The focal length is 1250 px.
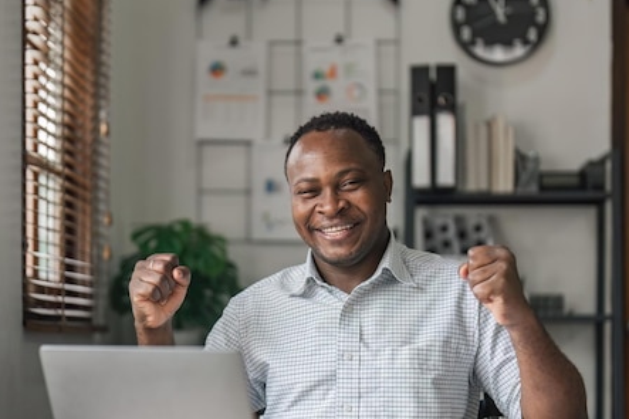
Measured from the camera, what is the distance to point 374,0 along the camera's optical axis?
4.22 metres

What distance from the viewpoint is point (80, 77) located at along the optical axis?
10.8 ft

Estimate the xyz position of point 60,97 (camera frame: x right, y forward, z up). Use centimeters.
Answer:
(-61, 299, 27)

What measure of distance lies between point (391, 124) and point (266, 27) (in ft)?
1.74

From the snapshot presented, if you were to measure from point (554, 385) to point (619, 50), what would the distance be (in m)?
2.39

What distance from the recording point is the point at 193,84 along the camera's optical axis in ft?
13.8

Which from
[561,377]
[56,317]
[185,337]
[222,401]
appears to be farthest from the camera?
[185,337]

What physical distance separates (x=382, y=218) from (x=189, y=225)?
152cm

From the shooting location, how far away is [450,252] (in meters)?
4.06

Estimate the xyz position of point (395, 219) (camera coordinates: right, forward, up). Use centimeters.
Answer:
(27, 416, -3)

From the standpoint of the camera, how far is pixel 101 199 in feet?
11.8

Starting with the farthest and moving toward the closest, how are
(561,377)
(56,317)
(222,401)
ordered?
(56,317), (561,377), (222,401)

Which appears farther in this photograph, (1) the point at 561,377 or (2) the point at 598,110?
(2) the point at 598,110

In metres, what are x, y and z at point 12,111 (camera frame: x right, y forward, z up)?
(-0.61, 2.51, 0.20)

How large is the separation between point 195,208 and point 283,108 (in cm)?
44

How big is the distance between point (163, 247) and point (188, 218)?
46 cm

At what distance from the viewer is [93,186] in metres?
3.44

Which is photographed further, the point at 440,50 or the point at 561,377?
the point at 440,50

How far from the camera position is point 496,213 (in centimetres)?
419

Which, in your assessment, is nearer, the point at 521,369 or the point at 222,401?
the point at 222,401

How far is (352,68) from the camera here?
419cm

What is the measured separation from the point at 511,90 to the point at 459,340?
2073mm

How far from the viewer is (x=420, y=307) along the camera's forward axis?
7.56 feet
